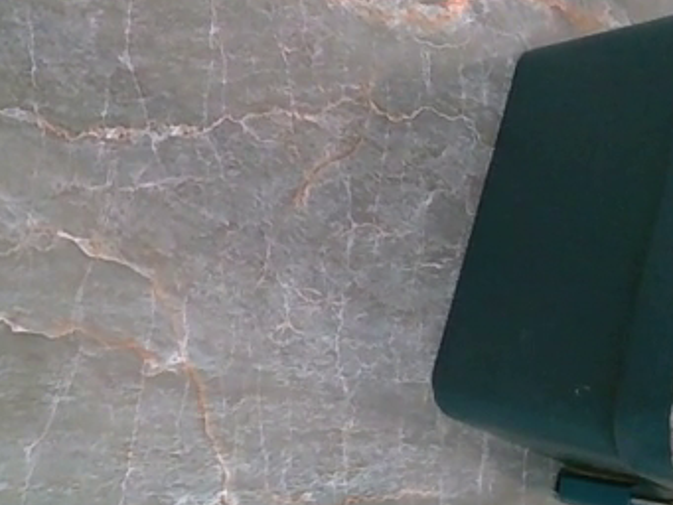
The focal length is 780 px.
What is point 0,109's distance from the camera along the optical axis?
6.01 inches

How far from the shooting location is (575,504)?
0.27 meters

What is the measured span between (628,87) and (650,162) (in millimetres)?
27

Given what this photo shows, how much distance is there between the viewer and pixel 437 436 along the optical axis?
23.4cm

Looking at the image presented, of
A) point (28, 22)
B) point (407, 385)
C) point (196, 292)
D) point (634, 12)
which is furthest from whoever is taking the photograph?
point (634, 12)

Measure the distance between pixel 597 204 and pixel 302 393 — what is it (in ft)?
0.30

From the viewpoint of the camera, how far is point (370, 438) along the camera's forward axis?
0.22m

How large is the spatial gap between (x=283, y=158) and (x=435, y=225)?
0.06 metres

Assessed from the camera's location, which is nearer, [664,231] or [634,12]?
[664,231]

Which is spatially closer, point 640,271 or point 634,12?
point 640,271

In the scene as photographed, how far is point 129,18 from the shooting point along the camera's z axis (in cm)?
17.1

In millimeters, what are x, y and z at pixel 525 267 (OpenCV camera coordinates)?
(52, 4, 221)

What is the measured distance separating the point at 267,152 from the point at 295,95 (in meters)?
0.02

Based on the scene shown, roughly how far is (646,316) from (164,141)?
0.12m

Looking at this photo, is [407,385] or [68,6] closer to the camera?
[68,6]

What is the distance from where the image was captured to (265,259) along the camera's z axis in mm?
194

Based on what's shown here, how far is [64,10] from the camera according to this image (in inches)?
6.34

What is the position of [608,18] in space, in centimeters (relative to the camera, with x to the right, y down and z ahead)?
(9.8, -8.5, 29.0)

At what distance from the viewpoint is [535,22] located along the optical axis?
10.36 inches

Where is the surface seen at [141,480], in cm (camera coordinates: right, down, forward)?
(-4.5, 5.2, 17.3)

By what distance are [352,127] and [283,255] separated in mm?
42

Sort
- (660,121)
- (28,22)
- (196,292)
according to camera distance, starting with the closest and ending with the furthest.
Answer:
(28,22) < (196,292) < (660,121)

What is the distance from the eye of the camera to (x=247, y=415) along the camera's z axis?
191mm
